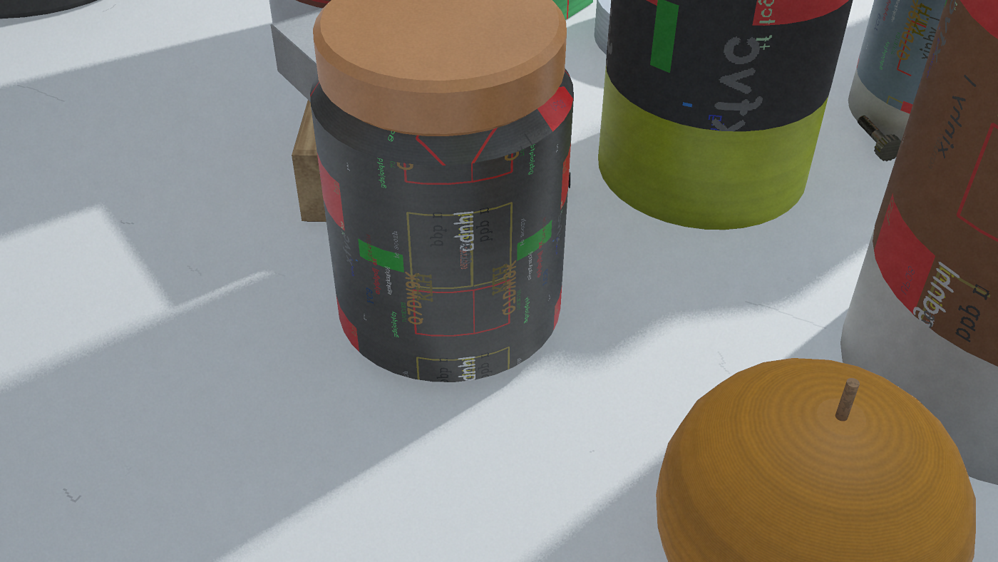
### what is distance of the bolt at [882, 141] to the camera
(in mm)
Close to 382 mm.

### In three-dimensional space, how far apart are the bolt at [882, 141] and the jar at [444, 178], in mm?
Somewhere around 206 mm.

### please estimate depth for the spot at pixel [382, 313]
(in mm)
I'd say 283 mm.

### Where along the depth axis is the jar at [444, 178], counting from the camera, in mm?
Its depth is about 247 mm.

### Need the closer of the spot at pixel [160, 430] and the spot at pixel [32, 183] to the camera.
Closer: the spot at pixel [160, 430]

